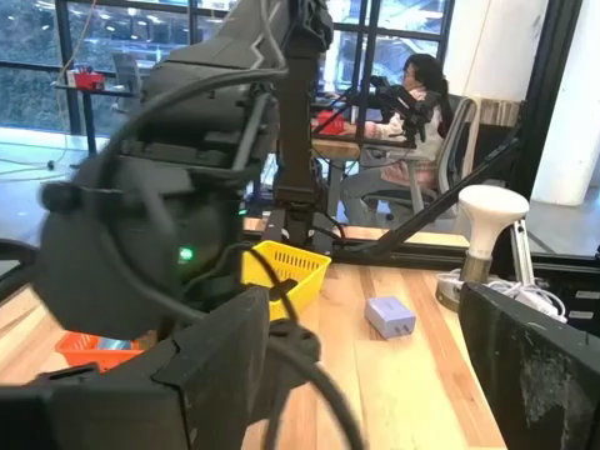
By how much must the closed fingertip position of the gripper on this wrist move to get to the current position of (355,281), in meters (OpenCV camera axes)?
(0.070, 0.071, 0.533)

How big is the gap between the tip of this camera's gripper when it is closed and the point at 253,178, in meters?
0.134

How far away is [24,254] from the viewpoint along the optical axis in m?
0.603

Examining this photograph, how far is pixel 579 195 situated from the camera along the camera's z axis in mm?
3534

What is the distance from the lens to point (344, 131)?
6.688 feet

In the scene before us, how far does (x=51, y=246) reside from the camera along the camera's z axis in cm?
17.4

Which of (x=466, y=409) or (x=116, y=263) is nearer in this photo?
(x=116, y=263)

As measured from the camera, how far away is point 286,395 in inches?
9.46

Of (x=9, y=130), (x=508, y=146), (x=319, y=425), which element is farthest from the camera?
(x=9, y=130)

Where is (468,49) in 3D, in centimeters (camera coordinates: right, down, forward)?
(147.4, -154.1, 343.5)

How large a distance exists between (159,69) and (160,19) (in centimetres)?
409.8

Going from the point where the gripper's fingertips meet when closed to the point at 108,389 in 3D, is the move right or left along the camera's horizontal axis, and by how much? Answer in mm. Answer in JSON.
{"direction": "left", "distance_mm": 39}

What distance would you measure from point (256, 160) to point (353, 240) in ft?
1.772

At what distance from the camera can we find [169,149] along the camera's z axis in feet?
0.723

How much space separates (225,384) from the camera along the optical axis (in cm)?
7.4

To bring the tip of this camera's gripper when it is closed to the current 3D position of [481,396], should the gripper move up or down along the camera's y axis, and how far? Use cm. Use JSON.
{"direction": "down", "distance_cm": 16.3}

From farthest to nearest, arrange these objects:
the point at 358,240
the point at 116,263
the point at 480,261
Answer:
1. the point at 358,240
2. the point at 480,261
3. the point at 116,263

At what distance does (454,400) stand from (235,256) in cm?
30.3

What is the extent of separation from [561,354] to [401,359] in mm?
435

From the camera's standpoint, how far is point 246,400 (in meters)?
0.086

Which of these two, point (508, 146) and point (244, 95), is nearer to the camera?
point (244, 95)

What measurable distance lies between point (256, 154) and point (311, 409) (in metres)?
0.276

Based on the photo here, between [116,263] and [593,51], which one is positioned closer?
[116,263]

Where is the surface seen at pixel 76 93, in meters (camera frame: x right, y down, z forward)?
(-2.072, -1.229, 3.936)

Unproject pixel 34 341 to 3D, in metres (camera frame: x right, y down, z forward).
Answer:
(-0.293, 0.130, 0.468)

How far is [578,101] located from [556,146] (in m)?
0.407

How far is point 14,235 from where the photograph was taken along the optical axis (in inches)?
103.83
